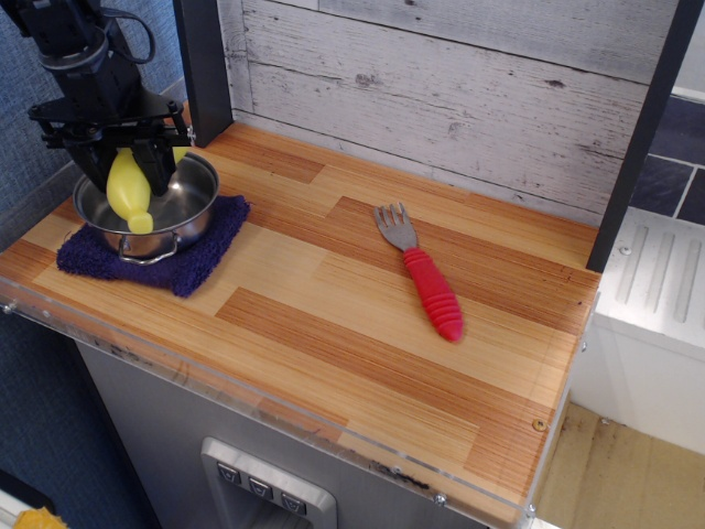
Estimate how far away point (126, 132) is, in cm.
43.1
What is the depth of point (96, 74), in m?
0.39
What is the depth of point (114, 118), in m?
0.41
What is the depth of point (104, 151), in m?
0.46
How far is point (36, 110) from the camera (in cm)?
42.7
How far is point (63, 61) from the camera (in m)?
0.38
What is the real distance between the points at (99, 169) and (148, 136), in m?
0.05
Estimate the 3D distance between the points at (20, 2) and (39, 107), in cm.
8.8
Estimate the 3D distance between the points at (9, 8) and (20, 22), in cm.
1.2
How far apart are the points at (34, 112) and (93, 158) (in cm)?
4.4
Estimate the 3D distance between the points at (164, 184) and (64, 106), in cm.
7.8
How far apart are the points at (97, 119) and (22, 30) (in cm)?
6.3
